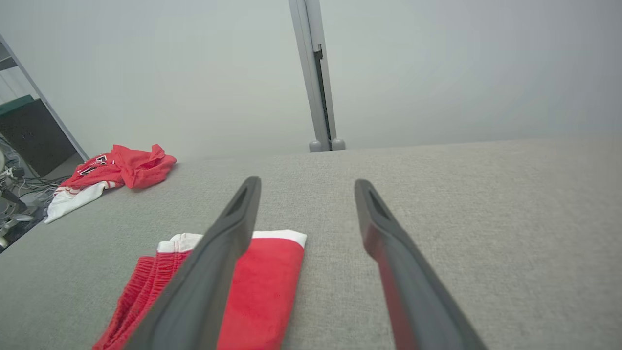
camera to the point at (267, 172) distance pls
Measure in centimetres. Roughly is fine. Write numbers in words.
thirty-nine centimetres
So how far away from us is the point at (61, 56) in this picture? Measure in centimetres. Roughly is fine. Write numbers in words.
seventy-two centimetres
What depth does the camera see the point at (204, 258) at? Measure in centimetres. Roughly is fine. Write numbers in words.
seven centimetres
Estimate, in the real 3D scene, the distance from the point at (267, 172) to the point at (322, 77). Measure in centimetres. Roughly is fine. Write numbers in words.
thirty-five centimetres
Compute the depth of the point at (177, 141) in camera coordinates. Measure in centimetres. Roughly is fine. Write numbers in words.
eighty-three centimetres
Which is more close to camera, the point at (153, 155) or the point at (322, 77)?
the point at (153, 155)
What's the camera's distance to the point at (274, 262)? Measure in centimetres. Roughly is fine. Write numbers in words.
twenty-one centimetres
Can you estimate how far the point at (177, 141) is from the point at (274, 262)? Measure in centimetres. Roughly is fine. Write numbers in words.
seventy-nine centimetres
